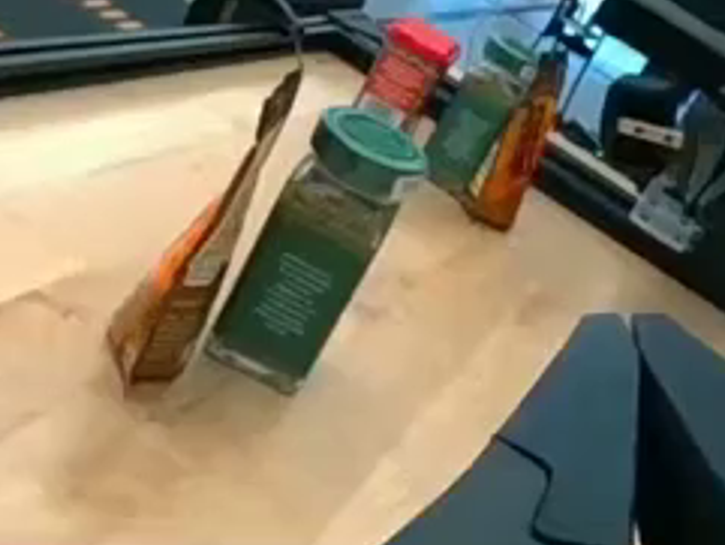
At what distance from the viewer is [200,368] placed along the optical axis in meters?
0.378

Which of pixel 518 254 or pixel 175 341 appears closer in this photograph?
pixel 175 341

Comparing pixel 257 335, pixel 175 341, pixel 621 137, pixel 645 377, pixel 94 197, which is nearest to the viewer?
pixel 645 377

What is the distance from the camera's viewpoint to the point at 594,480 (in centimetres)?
6.7

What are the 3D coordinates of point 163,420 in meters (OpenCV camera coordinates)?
(-0.064, 0.049, 0.348)

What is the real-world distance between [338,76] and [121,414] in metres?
0.429

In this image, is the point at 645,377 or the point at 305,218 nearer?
the point at 645,377

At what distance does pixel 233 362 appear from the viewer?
393mm

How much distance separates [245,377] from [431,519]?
324 mm

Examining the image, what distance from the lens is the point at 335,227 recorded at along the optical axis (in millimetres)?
375

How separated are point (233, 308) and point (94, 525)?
113 millimetres

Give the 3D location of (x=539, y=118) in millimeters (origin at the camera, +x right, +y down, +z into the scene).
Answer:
(119, -102, 633)

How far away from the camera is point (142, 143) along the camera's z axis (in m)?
0.495

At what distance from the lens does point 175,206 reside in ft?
1.520

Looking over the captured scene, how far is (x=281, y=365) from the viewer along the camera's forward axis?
1.300 feet

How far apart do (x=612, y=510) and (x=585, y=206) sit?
0.707 m

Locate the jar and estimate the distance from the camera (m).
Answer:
[305, 251], 0.382 m

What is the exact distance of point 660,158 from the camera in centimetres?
58.6
